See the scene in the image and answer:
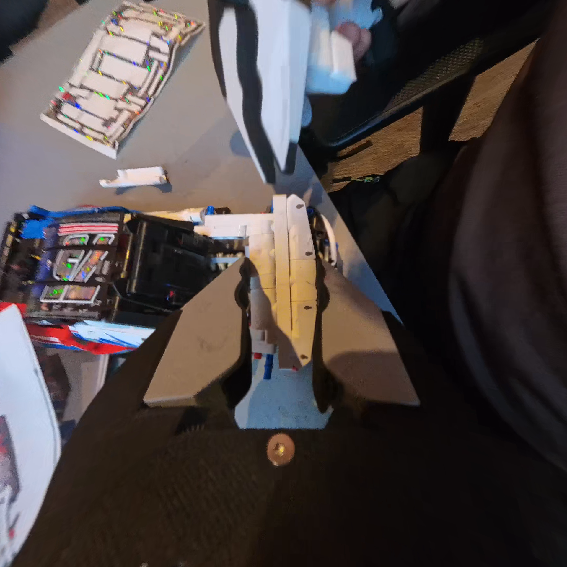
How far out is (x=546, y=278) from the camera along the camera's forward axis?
0.446 feet

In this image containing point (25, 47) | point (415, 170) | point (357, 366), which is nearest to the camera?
point (357, 366)

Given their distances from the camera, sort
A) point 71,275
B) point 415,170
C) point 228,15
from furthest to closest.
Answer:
point 415,170 > point 71,275 > point 228,15

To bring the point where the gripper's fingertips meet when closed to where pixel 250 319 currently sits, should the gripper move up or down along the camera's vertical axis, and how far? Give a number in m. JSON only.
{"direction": "down", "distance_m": 0.036}

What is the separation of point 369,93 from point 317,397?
25.9 cm

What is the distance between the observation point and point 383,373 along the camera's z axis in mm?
70

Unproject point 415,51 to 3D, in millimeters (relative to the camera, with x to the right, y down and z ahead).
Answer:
(117, -206, 211)

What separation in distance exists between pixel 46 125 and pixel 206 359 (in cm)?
44.0

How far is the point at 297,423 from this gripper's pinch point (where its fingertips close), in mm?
120

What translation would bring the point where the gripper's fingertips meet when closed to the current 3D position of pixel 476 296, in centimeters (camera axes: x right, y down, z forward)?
(13.9, 2.4, 2.0)

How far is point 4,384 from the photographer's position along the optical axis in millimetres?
193

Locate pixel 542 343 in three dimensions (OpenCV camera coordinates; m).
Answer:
(0.155, 0.036, 0.142)

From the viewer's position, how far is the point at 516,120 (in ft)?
0.502

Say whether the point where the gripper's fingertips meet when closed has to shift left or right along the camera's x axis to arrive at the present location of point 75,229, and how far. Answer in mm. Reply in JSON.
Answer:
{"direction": "left", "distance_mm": 146}

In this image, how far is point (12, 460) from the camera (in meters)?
0.185

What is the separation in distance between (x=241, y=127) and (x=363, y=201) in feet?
0.602

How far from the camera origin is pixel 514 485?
20.6 centimetres

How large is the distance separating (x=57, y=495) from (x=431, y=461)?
0.076m

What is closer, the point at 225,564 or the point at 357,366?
the point at 225,564

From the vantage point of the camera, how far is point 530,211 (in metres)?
0.142

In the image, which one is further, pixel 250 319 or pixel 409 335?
pixel 250 319

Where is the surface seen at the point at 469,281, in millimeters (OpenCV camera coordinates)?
(137, -1, 175)

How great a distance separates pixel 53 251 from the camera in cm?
17.2

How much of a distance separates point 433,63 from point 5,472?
0.487 m

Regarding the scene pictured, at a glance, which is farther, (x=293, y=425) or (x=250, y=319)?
(x=293, y=425)

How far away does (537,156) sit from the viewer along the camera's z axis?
13.6cm

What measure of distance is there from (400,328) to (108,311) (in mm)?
164
